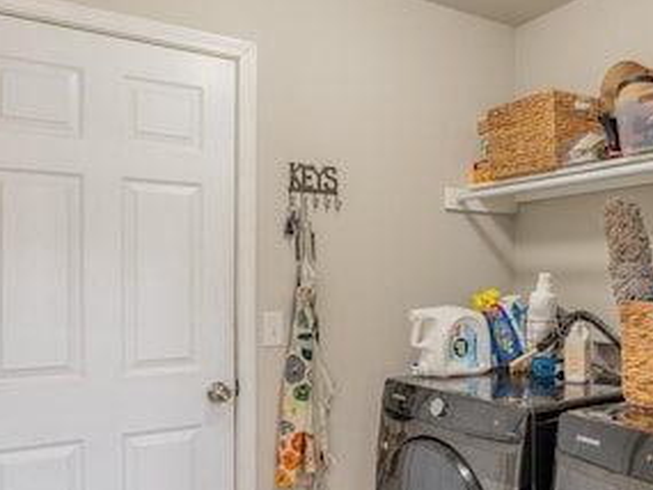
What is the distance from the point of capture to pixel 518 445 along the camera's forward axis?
162 centimetres

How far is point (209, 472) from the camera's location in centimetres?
219

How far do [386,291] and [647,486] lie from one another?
1313mm

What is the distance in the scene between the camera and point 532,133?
2.27m

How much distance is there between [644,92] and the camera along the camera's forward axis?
194 cm

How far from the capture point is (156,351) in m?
2.16

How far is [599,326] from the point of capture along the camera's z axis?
209cm

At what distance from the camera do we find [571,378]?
2.01 m

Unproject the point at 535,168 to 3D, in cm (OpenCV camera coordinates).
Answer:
(71, -26, 226)

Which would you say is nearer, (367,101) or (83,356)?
(83,356)

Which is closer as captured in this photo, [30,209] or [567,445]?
[567,445]

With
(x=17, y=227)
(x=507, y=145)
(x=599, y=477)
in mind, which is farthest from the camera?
(x=507, y=145)

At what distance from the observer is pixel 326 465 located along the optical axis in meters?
2.31

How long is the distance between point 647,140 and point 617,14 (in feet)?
2.34

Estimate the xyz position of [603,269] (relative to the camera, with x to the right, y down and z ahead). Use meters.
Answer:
(1.01, 0.09, 2.36)

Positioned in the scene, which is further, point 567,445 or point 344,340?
point 344,340

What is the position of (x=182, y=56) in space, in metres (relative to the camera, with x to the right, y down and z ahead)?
(-0.43, -0.57, 2.24)

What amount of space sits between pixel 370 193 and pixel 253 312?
2.00 ft

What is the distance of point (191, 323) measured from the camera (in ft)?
7.23

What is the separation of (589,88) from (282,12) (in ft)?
3.70

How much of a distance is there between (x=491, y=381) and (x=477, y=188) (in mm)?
773

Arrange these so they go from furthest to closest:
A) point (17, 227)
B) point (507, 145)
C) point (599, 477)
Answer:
point (507, 145), point (17, 227), point (599, 477)

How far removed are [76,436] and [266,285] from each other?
28.0 inches
